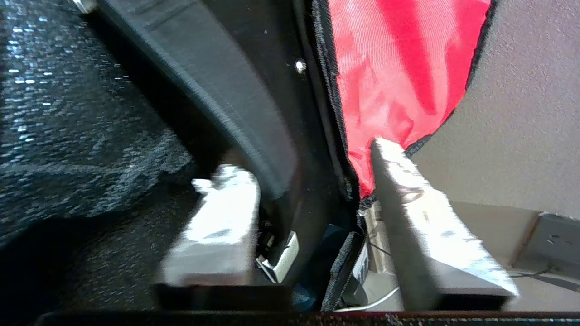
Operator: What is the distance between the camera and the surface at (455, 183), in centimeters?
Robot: 43.5 centimeters.
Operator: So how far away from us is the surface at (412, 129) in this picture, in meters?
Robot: 0.282 meters.
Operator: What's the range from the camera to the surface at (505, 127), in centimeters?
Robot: 33.4 centimeters.
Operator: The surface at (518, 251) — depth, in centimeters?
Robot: 47.5 centimeters.
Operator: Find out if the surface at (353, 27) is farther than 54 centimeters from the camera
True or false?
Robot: False.
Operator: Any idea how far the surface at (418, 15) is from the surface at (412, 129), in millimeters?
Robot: 101 millimeters.
